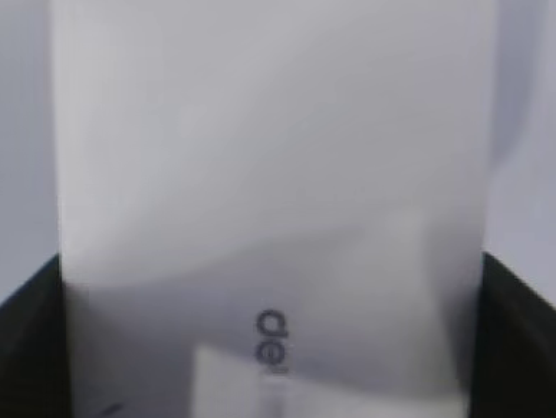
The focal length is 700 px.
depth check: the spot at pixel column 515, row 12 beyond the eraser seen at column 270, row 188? yes
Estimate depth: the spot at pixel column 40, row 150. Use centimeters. approx. 20.8 cm
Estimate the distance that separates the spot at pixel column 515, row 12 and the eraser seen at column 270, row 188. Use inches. approx. 5.7 in
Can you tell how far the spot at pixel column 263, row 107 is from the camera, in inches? approx. 3.7 in
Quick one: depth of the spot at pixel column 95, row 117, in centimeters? approx. 9.5 cm
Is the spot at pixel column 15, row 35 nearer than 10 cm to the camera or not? no
